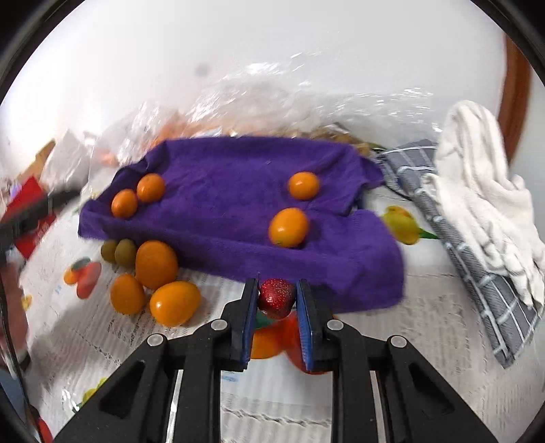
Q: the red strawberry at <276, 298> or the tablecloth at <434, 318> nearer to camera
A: the red strawberry
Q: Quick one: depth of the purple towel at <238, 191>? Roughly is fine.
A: 25 cm
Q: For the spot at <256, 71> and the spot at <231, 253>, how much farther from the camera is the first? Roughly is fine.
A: 13 cm
